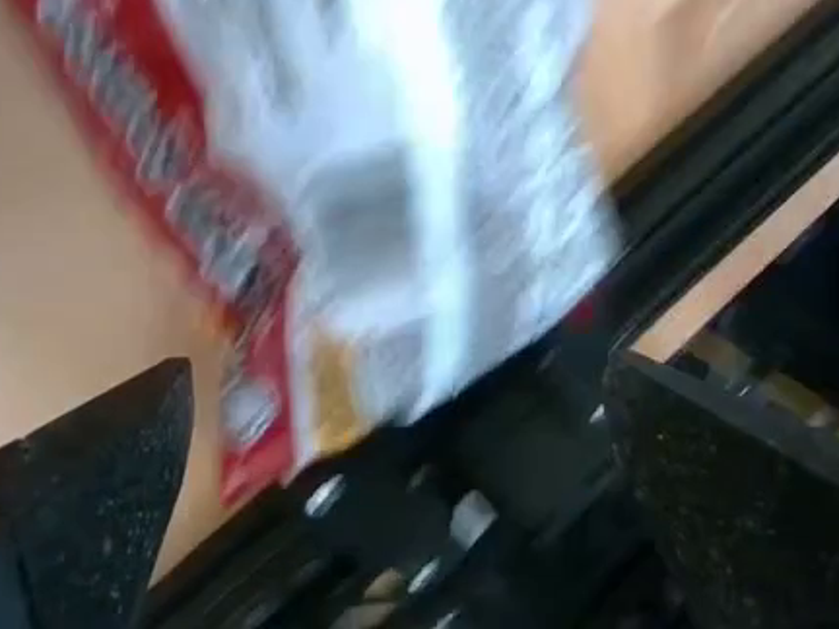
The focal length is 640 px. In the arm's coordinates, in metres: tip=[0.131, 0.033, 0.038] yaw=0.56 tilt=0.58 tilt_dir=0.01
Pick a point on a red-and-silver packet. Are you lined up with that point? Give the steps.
Red-and-silver packet: pixel (364, 164)
Spot straight below the gripper: (335, 303)
Gap right in the picture ≈ 0.008 m
Gap up in the picture ≈ 0.028 m
Picture right, in the arm's axes = (cos(yaw), sin(yaw)) = (cos(0.56), sin(0.56)) = (0.847, 0.531)
Picture up, in the arm's axes = (-sin(yaw), cos(yaw)) = (-0.531, 0.847)
Move = gap right · picture right + gap up · picture up = 0.008 · (0.847, 0.531) + 0.028 · (-0.531, 0.847) = (-0.008, 0.028) m
Target = tip + move = (0.131, 0.033) + (-0.008, 0.028) = (0.123, 0.061) m
Distance to move = √((-0.008)² + 0.028²) = 0.029 m
Lined up (within 0.02 m)? 0.029 ≥ 0.02, so no
